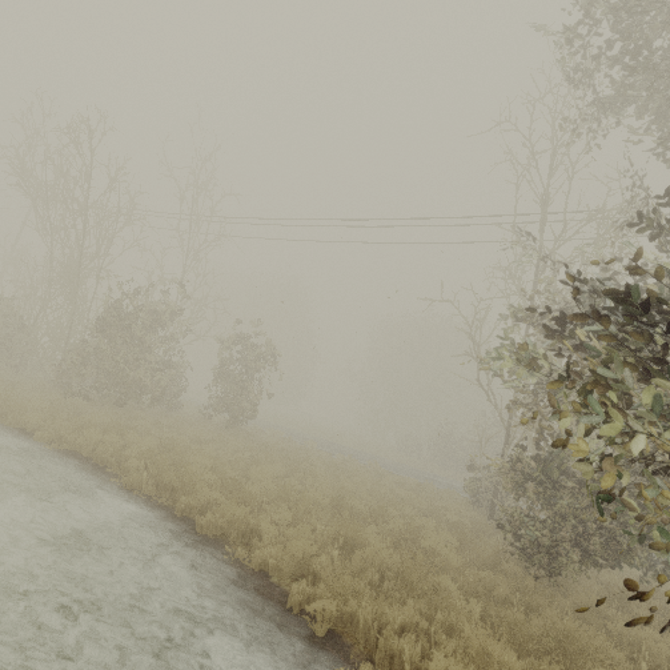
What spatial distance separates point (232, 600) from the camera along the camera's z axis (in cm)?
581

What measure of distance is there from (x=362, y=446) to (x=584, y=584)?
2355 centimetres

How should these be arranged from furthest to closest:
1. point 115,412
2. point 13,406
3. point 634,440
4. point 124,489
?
point 115,412, point 13,406, point 124,489, point 634,440

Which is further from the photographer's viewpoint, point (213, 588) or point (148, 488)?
point (148, 488)

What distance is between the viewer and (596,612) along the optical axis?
8.37m

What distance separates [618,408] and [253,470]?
9.01m

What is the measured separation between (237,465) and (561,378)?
10077mm

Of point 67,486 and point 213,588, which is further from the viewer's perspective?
point 67,486

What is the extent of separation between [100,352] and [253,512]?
10316mm

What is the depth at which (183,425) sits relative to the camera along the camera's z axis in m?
16.6

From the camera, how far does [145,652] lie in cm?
449

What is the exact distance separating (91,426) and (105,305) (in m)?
5.95

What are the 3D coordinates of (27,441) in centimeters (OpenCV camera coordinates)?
(-767, 264, 1022)

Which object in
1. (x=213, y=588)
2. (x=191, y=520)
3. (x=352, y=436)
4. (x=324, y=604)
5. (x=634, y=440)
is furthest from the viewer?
(x=352, y=436)

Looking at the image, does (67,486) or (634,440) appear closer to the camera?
(634,440)

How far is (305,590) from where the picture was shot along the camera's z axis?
19.8ft

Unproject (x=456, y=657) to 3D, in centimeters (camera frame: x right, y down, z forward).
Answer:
(139, 376, 531)

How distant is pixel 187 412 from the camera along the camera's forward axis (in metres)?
22.6

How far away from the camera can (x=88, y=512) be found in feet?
24.1

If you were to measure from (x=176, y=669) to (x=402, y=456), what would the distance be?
3312 cm
